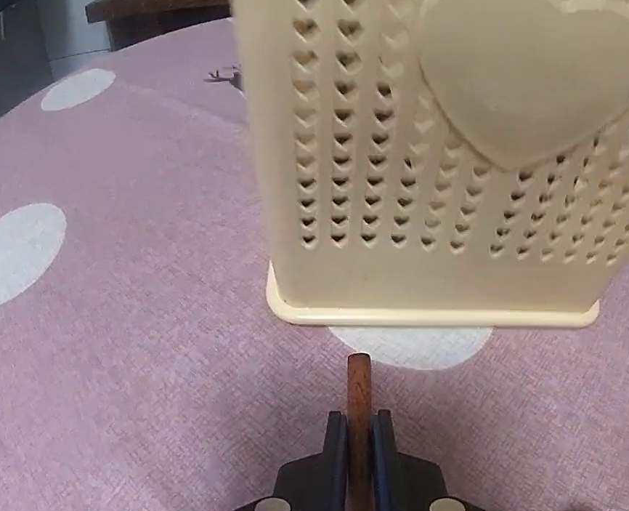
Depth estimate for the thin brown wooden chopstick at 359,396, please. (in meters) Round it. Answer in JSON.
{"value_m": 0.13}
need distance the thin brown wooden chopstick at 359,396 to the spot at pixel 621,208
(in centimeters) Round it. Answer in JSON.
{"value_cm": 10}
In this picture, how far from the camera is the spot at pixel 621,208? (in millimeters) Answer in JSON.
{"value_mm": 111}
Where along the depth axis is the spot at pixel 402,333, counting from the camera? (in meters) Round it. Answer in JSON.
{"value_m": 0.15}
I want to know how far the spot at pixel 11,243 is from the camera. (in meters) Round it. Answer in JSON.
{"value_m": 0.19}
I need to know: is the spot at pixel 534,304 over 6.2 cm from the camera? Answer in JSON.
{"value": true}
